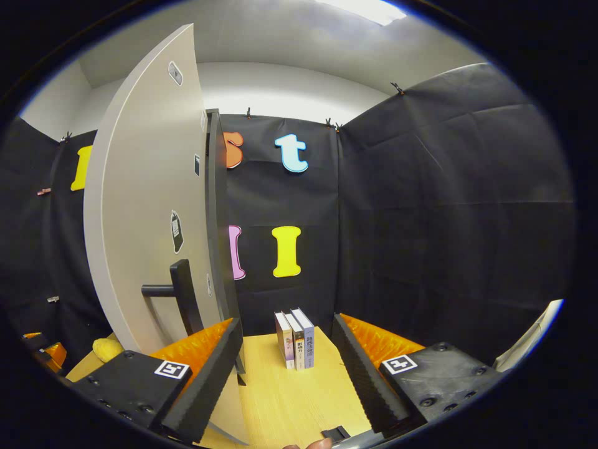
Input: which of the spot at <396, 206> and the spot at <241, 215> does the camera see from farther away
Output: The spot at <241, 215>
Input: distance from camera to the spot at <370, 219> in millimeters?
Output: About 857mm
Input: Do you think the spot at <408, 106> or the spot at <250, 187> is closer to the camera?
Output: The spot at <408, 106>
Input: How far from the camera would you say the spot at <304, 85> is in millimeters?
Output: About 1060mm
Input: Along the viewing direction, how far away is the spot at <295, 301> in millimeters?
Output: About 1001mm
